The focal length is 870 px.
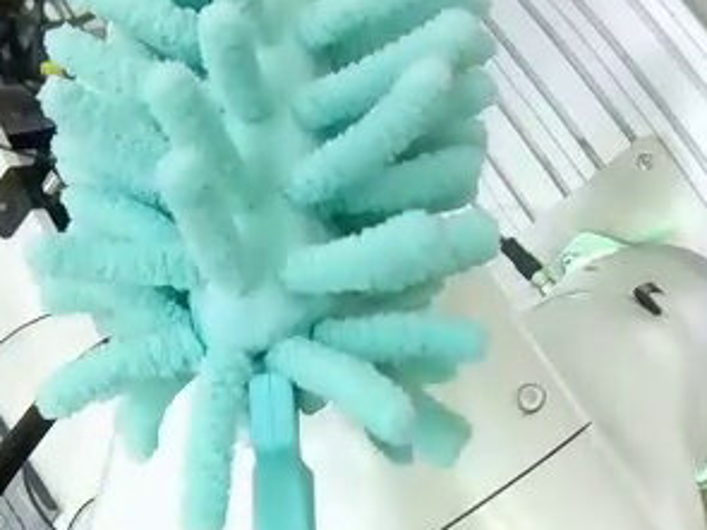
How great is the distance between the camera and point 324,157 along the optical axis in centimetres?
11.4

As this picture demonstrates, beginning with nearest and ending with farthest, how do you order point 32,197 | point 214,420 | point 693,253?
point 214,420
point 693,253
point 32,197

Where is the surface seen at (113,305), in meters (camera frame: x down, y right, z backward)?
(0.006, -0.035, -0.122)

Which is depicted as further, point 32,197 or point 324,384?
point 32,197

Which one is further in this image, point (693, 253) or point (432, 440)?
point (693, 253)

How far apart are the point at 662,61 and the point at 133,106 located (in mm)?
490

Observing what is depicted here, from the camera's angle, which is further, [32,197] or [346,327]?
[32,197]

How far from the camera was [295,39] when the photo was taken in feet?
0.39

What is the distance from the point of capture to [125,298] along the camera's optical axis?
12.2cm

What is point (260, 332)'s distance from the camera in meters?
0.11

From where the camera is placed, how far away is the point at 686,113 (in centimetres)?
53.1

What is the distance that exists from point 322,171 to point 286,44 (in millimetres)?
20

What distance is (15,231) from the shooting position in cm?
72.0

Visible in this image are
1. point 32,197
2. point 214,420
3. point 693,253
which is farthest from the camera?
point 32,197

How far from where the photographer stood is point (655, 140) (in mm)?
544

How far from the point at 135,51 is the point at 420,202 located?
1.89 inches

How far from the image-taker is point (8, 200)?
71.6 centimetres

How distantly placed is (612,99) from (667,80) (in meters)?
0.04

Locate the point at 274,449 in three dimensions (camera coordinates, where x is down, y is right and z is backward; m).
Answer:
(0.026, -0.011, -0.118)

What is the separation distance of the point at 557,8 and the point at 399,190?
501 millimetres

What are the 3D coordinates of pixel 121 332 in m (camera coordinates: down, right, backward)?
(0.009, -0.034, -0.122)

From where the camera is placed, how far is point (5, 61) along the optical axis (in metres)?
0.84
